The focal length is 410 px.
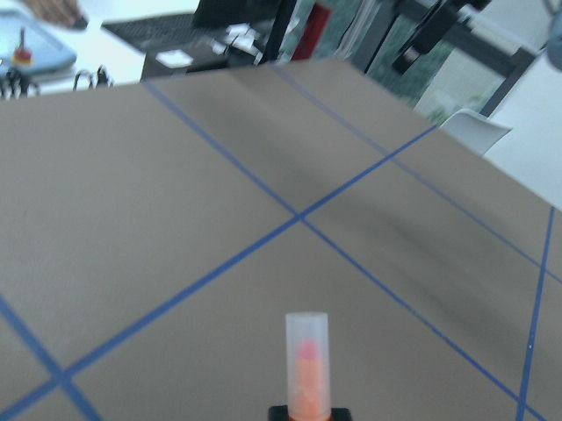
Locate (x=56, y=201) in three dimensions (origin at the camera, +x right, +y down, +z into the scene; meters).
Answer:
(-0.268, -0.013, 0.486)

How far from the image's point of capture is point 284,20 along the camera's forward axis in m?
1.17

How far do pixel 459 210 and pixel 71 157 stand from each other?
76.1cm

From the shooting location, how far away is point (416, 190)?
0.88 m

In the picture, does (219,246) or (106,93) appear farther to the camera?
(106,93)

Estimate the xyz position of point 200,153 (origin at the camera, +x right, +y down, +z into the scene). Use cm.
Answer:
(-13.2, -9.6, 67.1)

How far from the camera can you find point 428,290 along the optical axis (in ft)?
2.11

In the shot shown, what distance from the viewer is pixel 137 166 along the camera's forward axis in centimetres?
58.8

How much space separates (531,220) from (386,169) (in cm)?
42.0

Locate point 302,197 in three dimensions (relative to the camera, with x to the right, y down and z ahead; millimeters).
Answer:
(36, -25, 693)

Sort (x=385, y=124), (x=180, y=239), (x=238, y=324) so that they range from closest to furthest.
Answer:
(x=238, y=324) → (x=180, y=239) → (x=385, y=124)

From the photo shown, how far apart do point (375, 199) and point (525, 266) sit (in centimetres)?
34.7

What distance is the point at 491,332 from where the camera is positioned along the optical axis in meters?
0.63

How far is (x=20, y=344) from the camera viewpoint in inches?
14.11

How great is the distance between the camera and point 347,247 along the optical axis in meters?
0.64

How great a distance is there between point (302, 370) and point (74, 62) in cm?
95.8

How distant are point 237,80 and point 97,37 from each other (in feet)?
1.30

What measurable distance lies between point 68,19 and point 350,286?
950 mm

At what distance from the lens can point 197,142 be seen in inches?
27.13

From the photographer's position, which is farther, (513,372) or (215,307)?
(513,372)

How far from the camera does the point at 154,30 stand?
3.641ft

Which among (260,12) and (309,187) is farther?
(260,12)

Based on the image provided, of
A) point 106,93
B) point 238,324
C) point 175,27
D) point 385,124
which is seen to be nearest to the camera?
point 238,324
